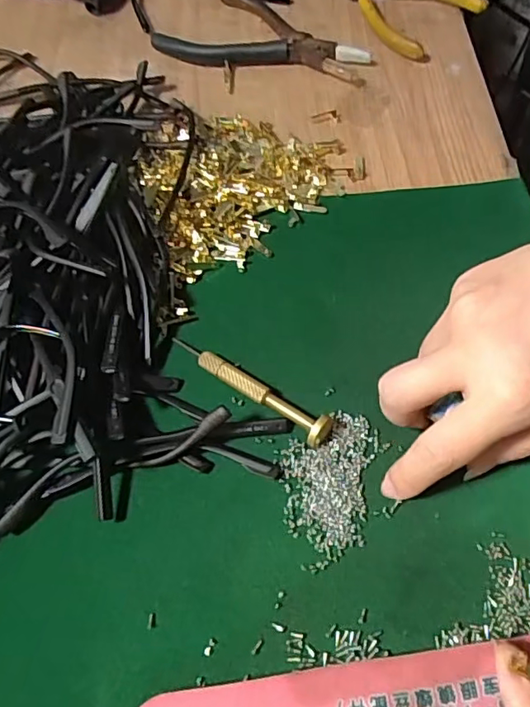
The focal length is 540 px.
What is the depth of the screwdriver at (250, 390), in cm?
26.3
